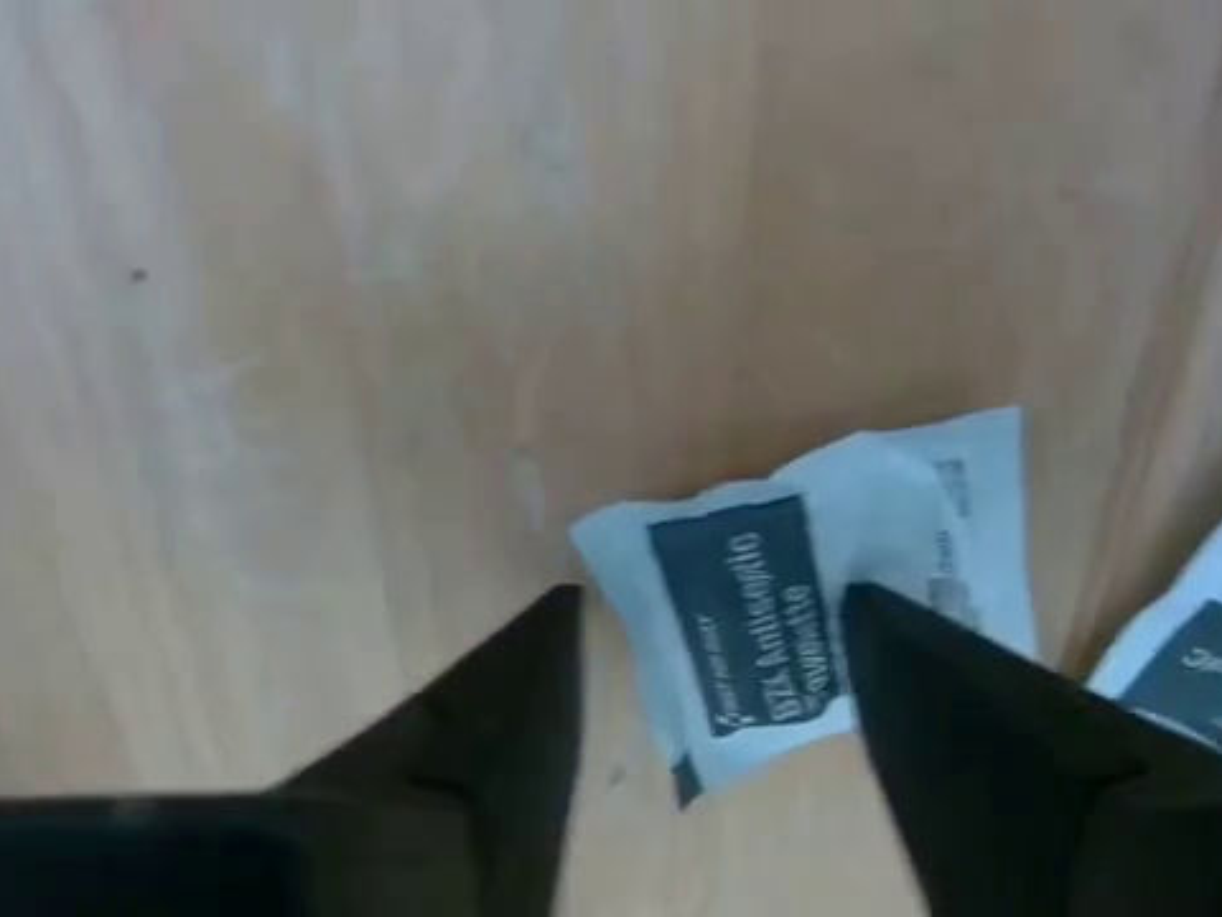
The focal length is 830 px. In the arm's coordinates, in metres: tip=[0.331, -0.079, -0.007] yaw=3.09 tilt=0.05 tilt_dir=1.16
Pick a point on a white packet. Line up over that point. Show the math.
White packet: at (724, 569)
Going straight down, the gripper lands at: (709, 610)
Offset right in the picture ≈ 0.002 m
Offset up in the picture ≈ 0.009 m
Picture right, in the arm's axes = (cos(yaw), sin(yaw)) = (cos(3.09), sin(3.09)) = (-0.999, 0.052)
Picture up, in the arm's axes = (-sin(yaw), cos(yaw)) = (-0.052, -0.999)
Move = offset right × picture right + offset up × picture up = 0.002 × (-0.999, 0.052) + 0.009 × (-0.052, -0.999) = (-0.002, -0.009) m
Target = tip + move = (0.331, -0.079) + (-0.002, -0.009) = (0.329, -0.088) m
Length of the move = √((-0.002)² + (-0.009)²) = 0.009 m
Lined up before moving (within 0.02 m)? 0.009 < 0.02, so yes
